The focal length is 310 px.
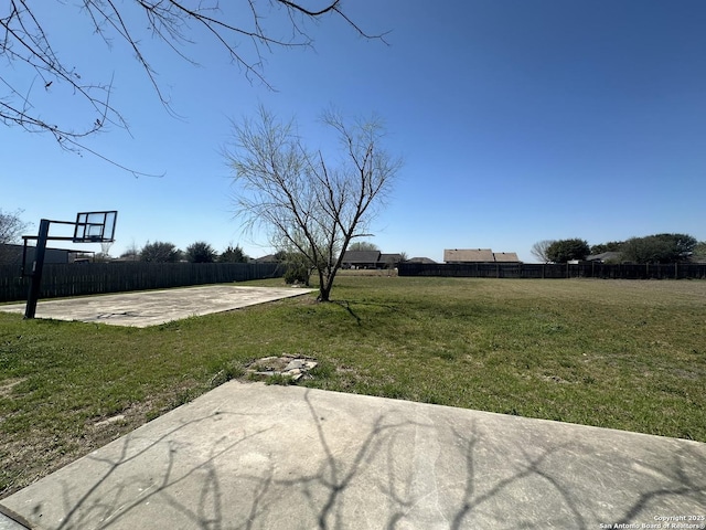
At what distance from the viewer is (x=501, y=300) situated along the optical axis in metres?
11.5

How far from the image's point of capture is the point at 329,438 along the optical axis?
6.81 ft

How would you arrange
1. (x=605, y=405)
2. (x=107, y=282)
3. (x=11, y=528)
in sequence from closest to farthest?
(x=11, y=528) → (x=605, y=405) → (x=107, y=282)

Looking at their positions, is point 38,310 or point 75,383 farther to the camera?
point 38,310

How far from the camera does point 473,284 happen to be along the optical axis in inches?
842

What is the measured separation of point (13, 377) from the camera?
3504 millimetres

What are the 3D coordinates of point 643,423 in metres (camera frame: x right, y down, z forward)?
(2.35, 1.28, 2.53)

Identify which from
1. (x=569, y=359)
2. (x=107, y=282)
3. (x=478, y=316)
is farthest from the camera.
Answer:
(x=107, y=282)

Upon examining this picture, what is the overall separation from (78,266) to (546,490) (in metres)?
18.2

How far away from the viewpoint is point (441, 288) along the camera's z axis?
1750cm

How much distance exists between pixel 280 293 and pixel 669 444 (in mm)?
12799

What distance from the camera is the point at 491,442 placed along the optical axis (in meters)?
2.02

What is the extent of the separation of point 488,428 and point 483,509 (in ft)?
2.71

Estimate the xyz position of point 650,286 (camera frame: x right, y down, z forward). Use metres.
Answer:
(18.15, 1.31, 19.11)

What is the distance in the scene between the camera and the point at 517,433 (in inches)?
84.0

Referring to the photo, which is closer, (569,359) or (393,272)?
(569,359)

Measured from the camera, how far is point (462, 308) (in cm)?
933

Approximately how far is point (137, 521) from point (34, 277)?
867 centimetres

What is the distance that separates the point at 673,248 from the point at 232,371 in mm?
50873

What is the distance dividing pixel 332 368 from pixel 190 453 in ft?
6.84

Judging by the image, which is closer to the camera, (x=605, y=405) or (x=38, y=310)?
(x=605, y=405)

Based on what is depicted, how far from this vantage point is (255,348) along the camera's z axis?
4.68 metres

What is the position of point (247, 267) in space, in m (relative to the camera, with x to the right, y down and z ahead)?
(-9.11, 0.24, 27.06)
